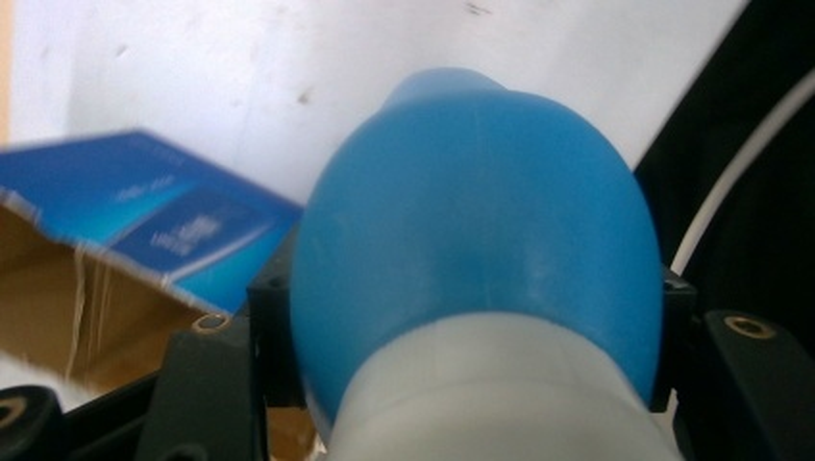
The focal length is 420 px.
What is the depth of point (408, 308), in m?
0.063
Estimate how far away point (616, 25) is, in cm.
28.8
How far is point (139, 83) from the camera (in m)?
0.344
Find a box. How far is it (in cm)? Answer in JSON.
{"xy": [143, 235], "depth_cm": 24.0}
